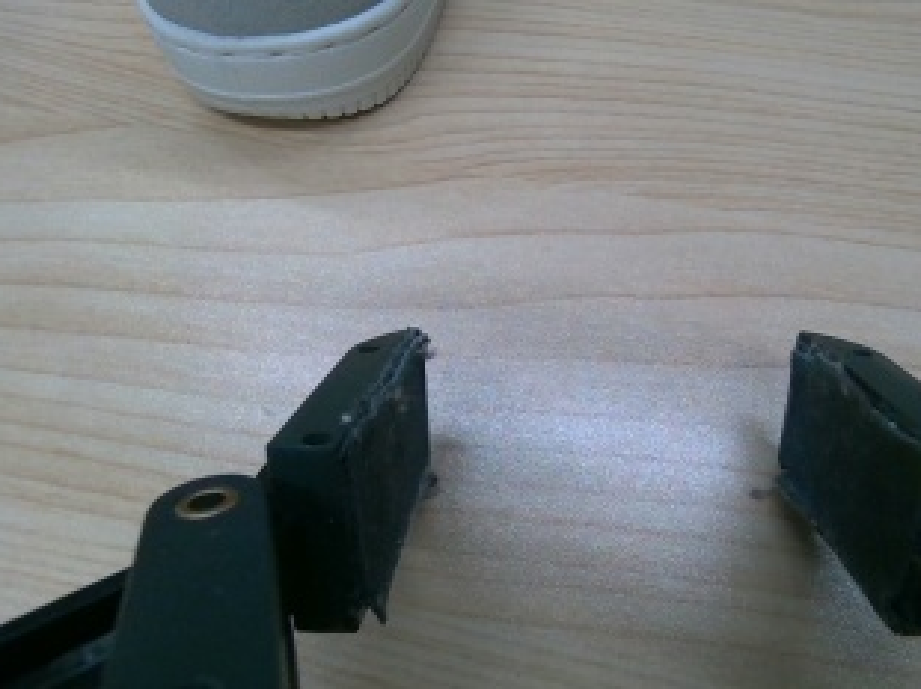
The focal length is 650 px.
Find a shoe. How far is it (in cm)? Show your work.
Pixel: (274, 57)
Endpoints: (170, 59), (417, 59)
Size in pixels = 417 − 170 = 247 px
Actual size ≈ 5.0 cm
Depth = focal length × actual size / size in pixels = 650 × 5.0 / 247 = 13.2 cm
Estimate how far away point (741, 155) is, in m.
0.14
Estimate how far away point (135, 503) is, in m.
0.10
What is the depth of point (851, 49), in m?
0.16
